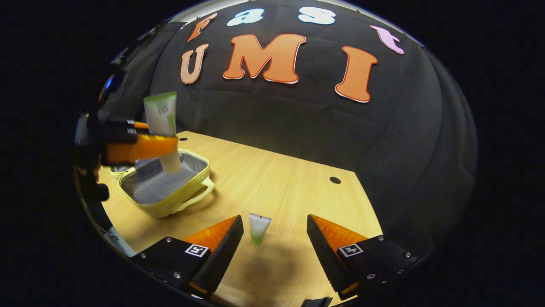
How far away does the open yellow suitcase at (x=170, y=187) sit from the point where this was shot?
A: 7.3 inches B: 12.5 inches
B
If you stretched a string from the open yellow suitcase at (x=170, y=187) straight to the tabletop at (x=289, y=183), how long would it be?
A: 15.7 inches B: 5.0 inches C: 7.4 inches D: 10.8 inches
A
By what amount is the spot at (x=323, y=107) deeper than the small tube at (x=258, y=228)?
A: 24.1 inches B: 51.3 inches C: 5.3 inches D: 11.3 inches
D
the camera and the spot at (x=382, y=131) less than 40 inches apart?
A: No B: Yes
B
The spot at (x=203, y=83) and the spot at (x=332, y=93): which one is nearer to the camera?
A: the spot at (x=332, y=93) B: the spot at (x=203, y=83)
A
